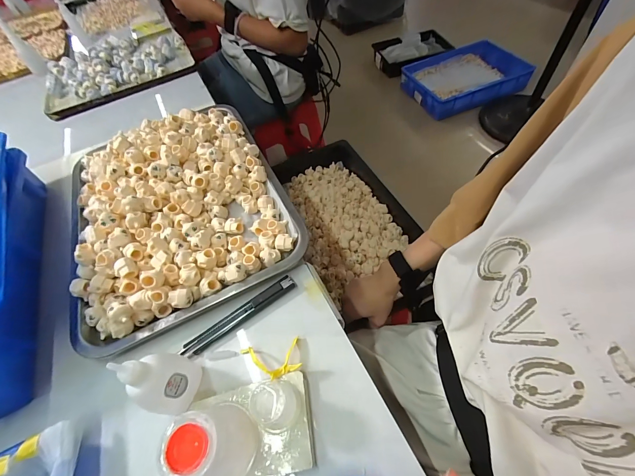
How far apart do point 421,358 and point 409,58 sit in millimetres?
1974

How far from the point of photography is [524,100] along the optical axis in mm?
1520

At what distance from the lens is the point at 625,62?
0.162 m

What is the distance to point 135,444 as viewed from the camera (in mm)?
255

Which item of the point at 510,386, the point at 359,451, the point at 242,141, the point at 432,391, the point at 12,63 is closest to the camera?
the point at 510,386

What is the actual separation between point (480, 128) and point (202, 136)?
1553 millimetres

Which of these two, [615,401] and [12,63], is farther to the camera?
[12,63]

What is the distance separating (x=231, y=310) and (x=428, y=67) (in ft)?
6.230

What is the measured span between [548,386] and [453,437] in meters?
0.117

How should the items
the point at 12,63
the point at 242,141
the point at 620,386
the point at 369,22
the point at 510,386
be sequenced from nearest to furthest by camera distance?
the point at 620,386 < the point at 510,386 < the point at 242,141 < the point at 12,63 < the point at 369,22

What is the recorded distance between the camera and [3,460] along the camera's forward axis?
9.04 inches

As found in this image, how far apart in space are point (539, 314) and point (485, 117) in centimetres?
170.7

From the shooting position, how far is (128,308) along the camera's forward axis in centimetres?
28.5

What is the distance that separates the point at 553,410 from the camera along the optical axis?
17.8cm

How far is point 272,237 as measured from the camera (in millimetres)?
337

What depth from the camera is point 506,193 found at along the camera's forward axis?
0.277 meters

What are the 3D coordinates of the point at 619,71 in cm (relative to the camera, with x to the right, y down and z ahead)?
(16.9, -9.3, 16.4)

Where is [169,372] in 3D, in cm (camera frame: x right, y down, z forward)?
(-12.0, 10.9, 23.7)

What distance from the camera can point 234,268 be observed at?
306 mm

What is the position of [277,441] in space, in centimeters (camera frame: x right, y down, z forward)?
(-3.2, 16.2, 23.4)

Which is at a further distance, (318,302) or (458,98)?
(458,98)

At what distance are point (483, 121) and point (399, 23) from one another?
1.275 metres

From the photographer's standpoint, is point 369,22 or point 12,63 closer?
point 12,63
